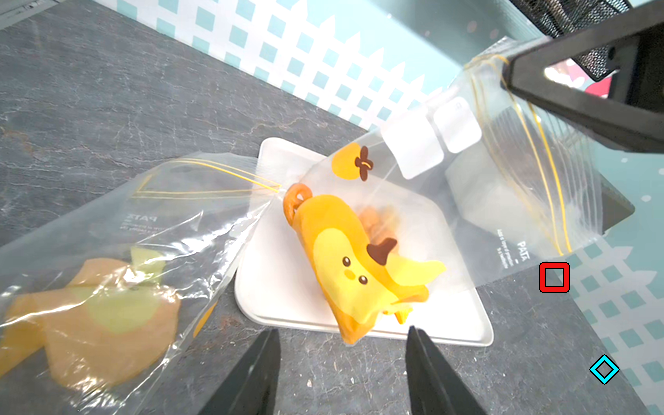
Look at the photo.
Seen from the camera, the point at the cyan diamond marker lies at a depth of 51.3 centimetres.
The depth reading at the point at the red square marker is 66.1 centimetres.
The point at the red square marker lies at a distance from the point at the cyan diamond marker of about 20.0 centimetres.
